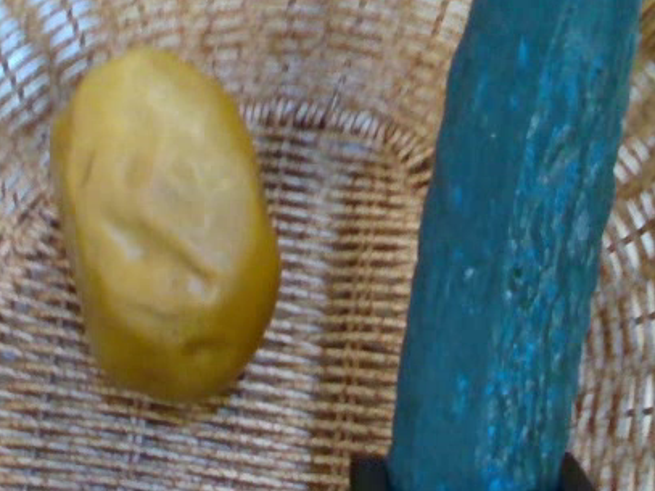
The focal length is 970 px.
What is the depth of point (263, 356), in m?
0.279
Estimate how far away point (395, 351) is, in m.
0.277
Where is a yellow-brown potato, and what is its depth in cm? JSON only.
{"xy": [173, 245], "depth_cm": 23.3}
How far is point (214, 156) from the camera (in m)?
0.238
